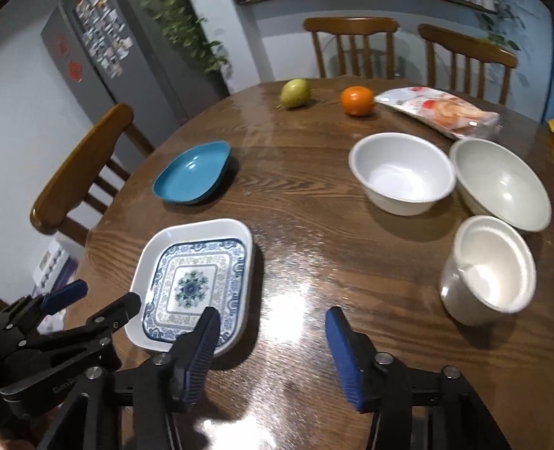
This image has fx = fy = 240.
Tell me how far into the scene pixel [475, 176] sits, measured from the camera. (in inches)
8.6 inches
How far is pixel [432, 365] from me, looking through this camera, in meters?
0.142 meters
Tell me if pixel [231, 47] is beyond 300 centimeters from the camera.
no
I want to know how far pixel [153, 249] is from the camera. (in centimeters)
26.8 centimeters
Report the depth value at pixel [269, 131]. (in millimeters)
404 millimeters
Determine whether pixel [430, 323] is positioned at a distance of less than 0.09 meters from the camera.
no
